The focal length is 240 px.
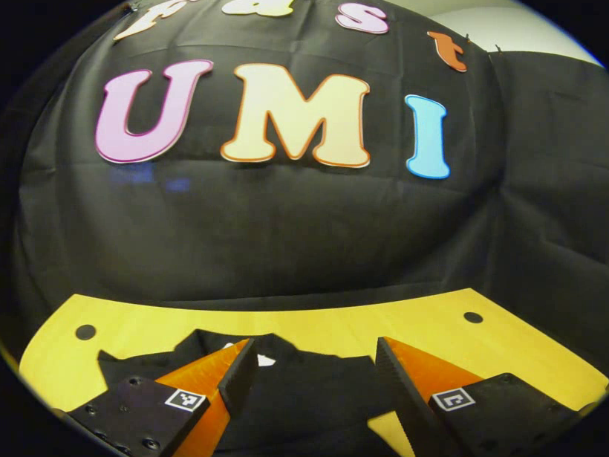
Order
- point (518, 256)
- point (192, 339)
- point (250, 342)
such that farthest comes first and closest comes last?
1. point (518, 256)
2. point (192, 339)
3. point (250, 342)

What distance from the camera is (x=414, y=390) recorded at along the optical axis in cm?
6.6

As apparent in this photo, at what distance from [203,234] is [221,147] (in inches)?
8.33

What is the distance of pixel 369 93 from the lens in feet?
1.511

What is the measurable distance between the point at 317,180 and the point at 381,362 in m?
0.428

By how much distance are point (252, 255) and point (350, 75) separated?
53.4cm

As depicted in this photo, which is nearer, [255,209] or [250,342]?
[250,342]

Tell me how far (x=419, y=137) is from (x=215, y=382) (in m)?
0.628

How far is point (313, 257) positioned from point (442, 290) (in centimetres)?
45.1

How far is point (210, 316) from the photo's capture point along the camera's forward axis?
42.6 centimetres

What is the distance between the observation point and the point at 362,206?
0.514 meters

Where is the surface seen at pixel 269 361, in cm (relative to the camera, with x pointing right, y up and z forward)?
(-5.8, -23.4, 31.1)

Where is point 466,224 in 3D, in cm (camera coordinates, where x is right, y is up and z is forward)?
(48.6, 1.8, 58.8)

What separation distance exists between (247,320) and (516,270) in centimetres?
94.0

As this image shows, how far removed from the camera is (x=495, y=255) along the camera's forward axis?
2.090 feet

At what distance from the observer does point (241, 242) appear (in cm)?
49.5

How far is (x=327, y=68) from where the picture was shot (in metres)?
0.432

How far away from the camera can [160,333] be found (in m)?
0.350

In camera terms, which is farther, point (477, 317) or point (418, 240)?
point (418, 240)

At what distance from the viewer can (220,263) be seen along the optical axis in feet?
1.632

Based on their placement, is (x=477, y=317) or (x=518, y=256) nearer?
(x=477, y=317)

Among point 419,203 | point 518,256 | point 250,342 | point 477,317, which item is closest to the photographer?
point 250,342

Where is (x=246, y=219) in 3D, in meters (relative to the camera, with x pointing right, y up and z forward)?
(-0.121, 0.022, 0.485)
